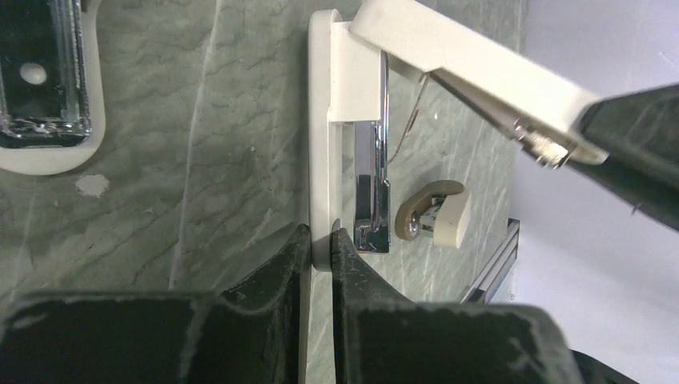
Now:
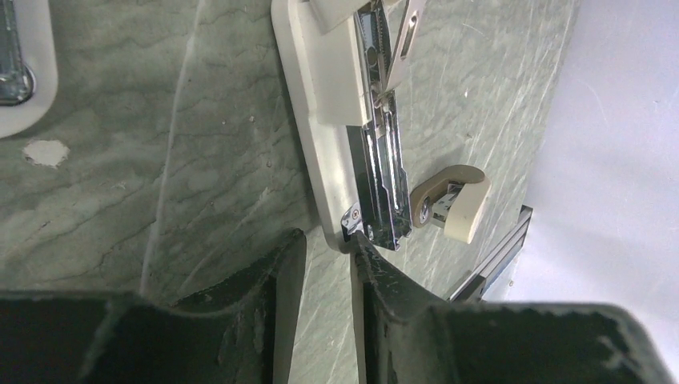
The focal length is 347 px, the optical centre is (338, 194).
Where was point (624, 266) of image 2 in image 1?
[614, 264]
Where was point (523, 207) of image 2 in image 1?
[510, 220]
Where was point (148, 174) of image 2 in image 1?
[171, 200]
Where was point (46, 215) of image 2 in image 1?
[92, 238]
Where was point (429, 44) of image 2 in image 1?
[397, 75]
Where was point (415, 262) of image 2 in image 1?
[413, 277]
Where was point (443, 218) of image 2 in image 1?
[431, 228]
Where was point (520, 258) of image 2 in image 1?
[517, 270]
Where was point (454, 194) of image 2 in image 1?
[438, 206]
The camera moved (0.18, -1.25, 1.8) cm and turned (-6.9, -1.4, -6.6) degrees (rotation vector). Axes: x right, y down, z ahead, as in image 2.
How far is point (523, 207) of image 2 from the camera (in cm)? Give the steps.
In image 1: (510, 220)
Lens distortion: small
Without the rotation = (510, 220) rotated by (6.9, 1.4, 6.6) degrees = (518, 199)
Disparity in y = 199 − 207 = -8 px, too small to triangulate
Depth by eye ≈ 53.3 cm
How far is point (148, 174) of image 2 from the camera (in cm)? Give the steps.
In image 1: (171, 200)
Lens distortion: small
Without the rotation = (171, 200) rotated by (6.9, 1.4, 6.6) degrees = (183, 140)
Disparity in x = 183 − 148 = 35 px
Pixels from centre = 183 − 338 = -155 px
Depth = (focal length × move right − pixels from centre × move ahead) ÷ disparity = (347 × 0.18 − (-155) × 1.8) ÷ 35 = (62.46 − (-279)) ÷ 35 = 341.46 ÷ 35 = 9.8 cm
